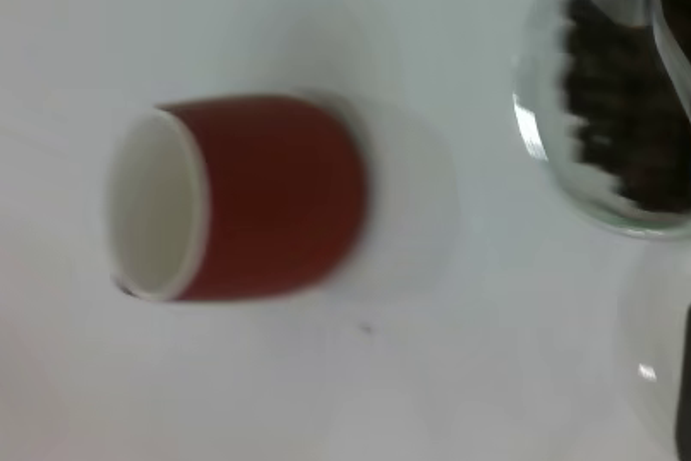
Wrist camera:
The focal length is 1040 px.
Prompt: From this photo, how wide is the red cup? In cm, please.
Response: I'd put it at 11.1 centimetres.

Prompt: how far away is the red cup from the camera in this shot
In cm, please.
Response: Roughly 40.7 centimetres.

